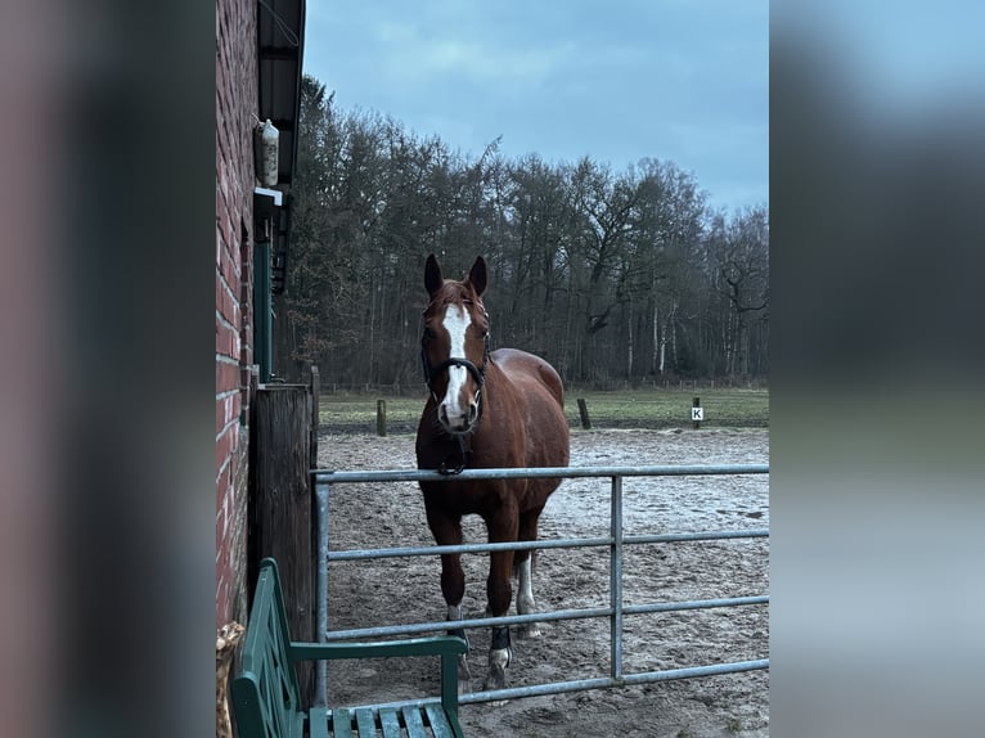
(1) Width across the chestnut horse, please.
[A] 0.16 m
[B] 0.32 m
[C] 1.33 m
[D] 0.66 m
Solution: D
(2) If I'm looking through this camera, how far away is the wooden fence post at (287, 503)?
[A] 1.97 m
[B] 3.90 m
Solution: B
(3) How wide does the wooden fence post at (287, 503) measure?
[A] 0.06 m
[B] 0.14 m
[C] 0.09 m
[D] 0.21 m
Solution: D
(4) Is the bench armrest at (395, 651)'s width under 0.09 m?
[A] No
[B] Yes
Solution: B
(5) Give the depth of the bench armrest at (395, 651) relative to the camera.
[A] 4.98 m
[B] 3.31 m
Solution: B
